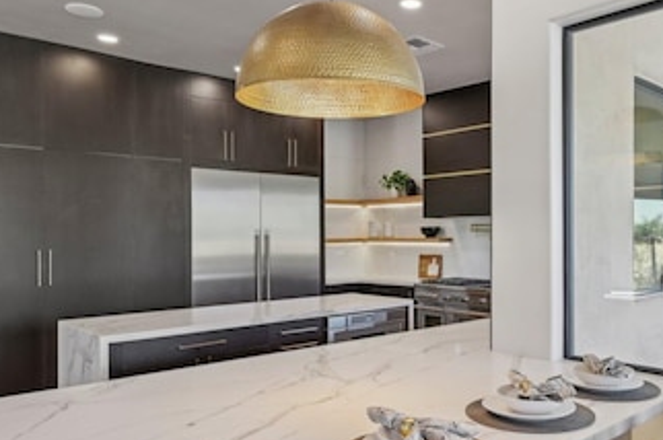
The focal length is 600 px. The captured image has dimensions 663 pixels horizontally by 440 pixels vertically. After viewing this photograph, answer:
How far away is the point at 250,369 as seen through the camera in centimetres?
229

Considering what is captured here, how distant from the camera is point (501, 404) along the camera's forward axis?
161cm

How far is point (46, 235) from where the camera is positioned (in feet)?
16.1

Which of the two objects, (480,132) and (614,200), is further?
(480,132)

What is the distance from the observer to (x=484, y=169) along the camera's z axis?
549cm

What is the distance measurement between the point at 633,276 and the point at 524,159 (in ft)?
2.45

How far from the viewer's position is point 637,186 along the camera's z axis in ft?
8.50

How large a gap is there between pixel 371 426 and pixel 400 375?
572 mm

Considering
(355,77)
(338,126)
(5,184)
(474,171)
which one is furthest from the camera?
(338,126)

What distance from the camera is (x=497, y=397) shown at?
1.66 m

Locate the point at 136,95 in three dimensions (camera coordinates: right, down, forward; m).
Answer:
(-1.58, -1.03, 5.37)

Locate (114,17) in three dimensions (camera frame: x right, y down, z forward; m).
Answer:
(-1.42, -1.36, 4.37)

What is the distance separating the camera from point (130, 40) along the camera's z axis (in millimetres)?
4841

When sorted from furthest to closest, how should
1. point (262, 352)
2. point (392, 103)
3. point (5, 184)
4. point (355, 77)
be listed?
point (5, 184) > point (262, 352) > point (392, 103) > point (355, 77)

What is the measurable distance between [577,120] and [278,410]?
164 cm

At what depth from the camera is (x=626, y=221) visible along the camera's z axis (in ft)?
8.31

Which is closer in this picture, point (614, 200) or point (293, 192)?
point (614, 200)

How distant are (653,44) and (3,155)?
4.40 metres

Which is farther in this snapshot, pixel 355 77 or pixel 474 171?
pixel 474 171

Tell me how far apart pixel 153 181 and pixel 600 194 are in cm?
393

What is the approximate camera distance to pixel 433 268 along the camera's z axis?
6.33 meters

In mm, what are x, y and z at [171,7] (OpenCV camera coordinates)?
(-990, -1362, 4124)

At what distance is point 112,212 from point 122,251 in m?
0.33
